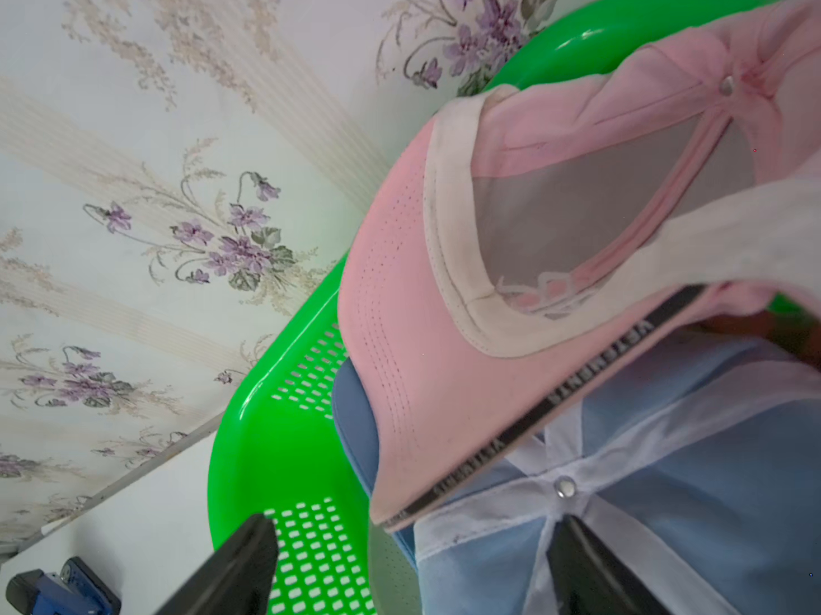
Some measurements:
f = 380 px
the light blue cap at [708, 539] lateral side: right
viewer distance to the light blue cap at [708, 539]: 107 mm
